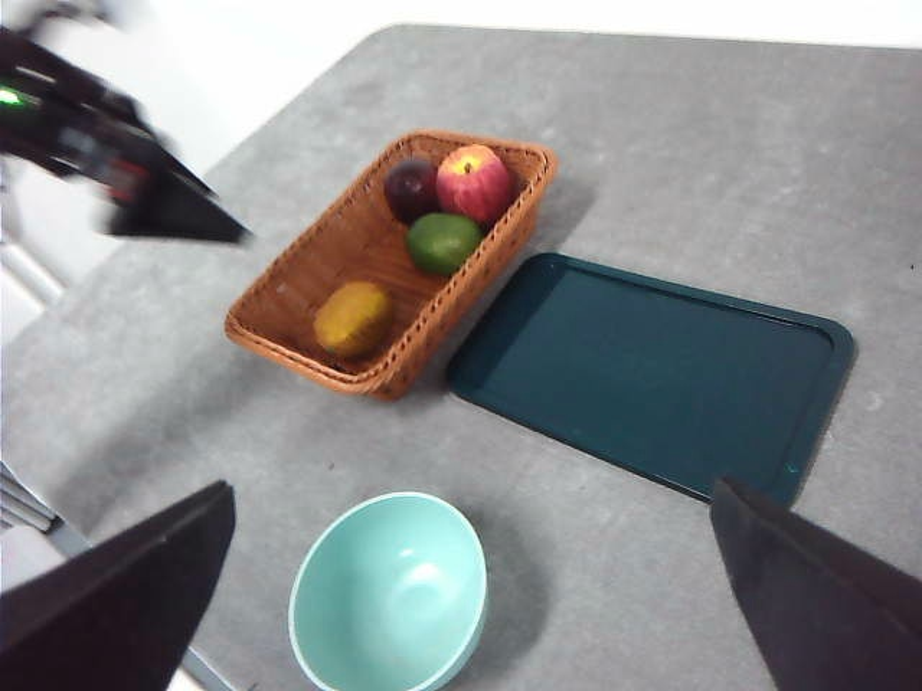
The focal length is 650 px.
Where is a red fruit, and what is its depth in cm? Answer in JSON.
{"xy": [474, 180], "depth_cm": 56.5}
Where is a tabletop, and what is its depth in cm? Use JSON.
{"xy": [693, 130], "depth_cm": 64.2}
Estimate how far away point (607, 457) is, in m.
0.444
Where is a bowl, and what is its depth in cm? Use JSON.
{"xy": [388, 590], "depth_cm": 42.6}
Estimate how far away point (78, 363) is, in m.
0.685
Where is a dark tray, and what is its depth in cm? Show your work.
Location: (657, 366)
Edge pixels: (495, 300), (823, 433)
Apparent size = √((823 − 495)² + (433 − 300)²) = 354 px
Physical size ≈ 27.0 cm
Depth = focal length × physical size ÷ apparent size = 650 × 27.0 ÷ 354 = 49.6 cm
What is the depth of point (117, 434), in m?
0.602
